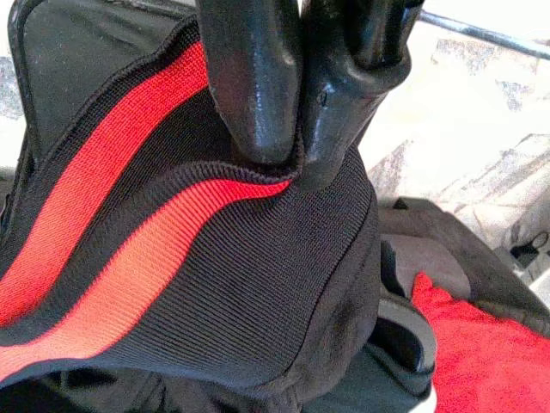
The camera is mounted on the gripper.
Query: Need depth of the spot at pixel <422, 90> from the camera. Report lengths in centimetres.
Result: about 84.6 centimeters
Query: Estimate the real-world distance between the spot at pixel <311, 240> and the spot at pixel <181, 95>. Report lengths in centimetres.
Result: about 5.7 centimeters
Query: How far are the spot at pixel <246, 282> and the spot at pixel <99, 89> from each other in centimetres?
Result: about 6.3 centimeters
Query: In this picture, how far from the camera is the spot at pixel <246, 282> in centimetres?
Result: about 9.4 centimeters
